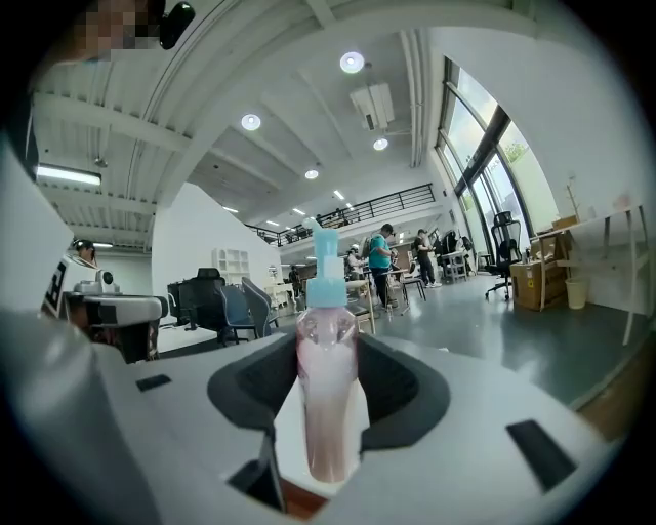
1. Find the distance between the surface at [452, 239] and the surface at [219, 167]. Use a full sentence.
The surface at [452, 239] and the surface at [219, 167] sit about 8.57 m from each other.
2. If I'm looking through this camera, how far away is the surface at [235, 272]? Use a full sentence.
Looking through the camera, the surface at [235, 272] is about 3.73 m away.
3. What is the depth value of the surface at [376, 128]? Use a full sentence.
The estimated depth of the surface at [376, 128] from the camera is 4.07 m.
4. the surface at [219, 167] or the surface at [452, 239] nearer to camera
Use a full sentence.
Comparing the surface at [219, 167] with the surface at [452, 239], the nearer to the camera is the surface at [452, 239].
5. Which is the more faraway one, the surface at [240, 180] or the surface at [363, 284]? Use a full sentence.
As for the surface at [240, 180] and the surface at [363, 284], the farther away is the surface at [240, 180].
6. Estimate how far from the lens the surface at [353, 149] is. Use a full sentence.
The surface at [353, 149] appears at a camera distance of 5.30 m.
